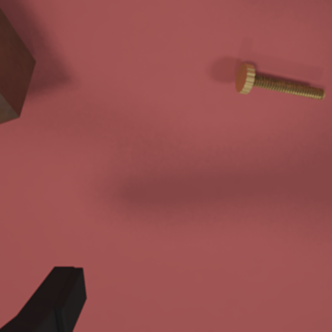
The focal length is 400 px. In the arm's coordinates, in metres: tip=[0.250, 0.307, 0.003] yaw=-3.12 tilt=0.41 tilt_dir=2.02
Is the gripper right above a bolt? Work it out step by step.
Bolt: pixel (251, 79)
Where the gripper would land: (208, 151)
Error right in the image ≈ 0.012 m
Error up in the image ≈ 0.035 m
Image right, in the arm's axes = (cos(yaw), sin(yaw)) = (cos(-3.12), sin(-3.12)) = (-1.000, -0.022)
Image up, in the arm's axes = (-sin(yaw), cos(yaw)) = (0.022, -1.000)
Move = error right × image right + error up × image up = 0.012 × (-1.000, -0.022) + 0.035 × (0.022, -1.000) = (-0.011, -0.035) m
Goal = tip + move = (0.250, 0.307) + (-0.011, -0.035) = (0.239, 0.272) m
Length of the move = √((-0.011)² + (-0.035)²) = 0.037 m
Lined up (within 0.02 m)? 0.037 ≥ 0.02, so no
